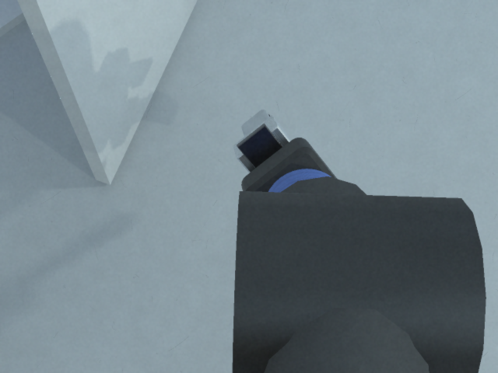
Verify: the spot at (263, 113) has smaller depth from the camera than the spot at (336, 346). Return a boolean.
False
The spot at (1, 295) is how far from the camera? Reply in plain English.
I'd say 67.5cm.
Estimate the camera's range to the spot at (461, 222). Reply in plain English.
Maybe 34.4cm.
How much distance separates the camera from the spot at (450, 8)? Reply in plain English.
About 78.8cm from the camera.
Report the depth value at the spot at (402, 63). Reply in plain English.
76.4cm, roughly.
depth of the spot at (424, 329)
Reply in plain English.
32.6cm, roughly.
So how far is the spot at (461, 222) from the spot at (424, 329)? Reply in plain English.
roughly 5.0cm
